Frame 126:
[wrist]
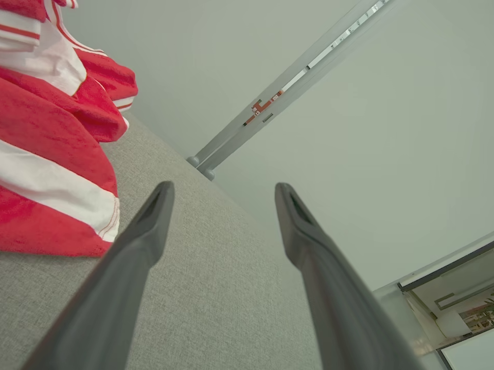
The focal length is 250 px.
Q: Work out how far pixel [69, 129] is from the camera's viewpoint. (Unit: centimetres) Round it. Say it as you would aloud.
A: seventeen centimetres
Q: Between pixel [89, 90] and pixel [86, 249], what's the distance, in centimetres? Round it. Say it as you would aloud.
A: fifteen centimetres
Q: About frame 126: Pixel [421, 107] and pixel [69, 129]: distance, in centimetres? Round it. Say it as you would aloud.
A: eighty-seven centimetres
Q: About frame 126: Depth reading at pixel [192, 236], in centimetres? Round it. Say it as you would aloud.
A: thirty-one centimetres
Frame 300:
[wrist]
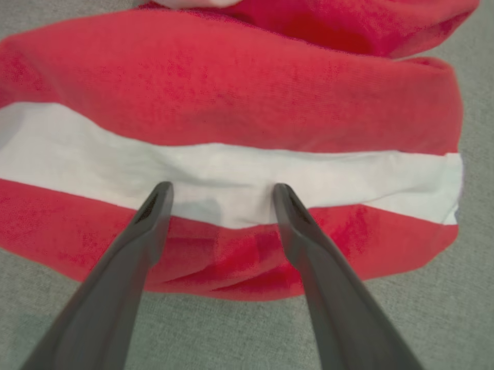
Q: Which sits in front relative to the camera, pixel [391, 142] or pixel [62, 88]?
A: pixel [62, 88]
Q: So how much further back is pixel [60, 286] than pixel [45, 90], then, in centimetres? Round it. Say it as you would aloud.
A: three centimetres
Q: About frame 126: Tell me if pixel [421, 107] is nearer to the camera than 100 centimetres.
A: yes
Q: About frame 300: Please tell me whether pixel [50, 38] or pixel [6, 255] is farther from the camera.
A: pixel [6, 255]
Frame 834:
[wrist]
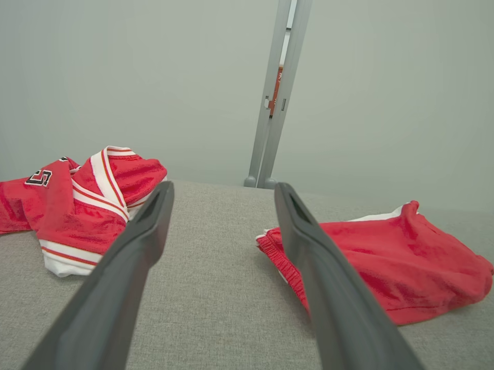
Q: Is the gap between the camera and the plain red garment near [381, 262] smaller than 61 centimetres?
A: yes
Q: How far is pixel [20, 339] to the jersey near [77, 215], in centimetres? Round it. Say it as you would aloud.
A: twelve centimetres
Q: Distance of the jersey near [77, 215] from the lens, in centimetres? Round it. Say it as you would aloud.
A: twenty-five centimetres
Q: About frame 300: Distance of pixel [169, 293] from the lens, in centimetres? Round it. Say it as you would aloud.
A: thirteen centimetres
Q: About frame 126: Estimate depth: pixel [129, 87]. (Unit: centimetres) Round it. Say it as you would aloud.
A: twenty-nine centimetres
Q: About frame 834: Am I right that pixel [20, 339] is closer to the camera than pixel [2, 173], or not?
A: yes
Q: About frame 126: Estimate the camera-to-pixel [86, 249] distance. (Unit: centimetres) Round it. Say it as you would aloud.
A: eighteen centimetres
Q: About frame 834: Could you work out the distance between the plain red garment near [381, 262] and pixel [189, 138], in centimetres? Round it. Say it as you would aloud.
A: sixty-two centimetres
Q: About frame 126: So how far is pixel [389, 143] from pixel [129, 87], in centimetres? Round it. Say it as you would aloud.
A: seventy-seven centimetres
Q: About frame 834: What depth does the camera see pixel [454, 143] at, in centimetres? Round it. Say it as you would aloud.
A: eighty-seven centimetres
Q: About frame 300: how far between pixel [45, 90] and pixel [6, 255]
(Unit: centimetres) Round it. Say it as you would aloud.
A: nine centimetres
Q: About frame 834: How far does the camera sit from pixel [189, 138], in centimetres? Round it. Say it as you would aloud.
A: seventy-six centimetres
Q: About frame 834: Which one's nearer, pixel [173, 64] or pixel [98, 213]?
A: pixel [98, 213]
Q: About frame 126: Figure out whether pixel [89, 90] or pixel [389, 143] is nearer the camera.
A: pixel [89, 90]
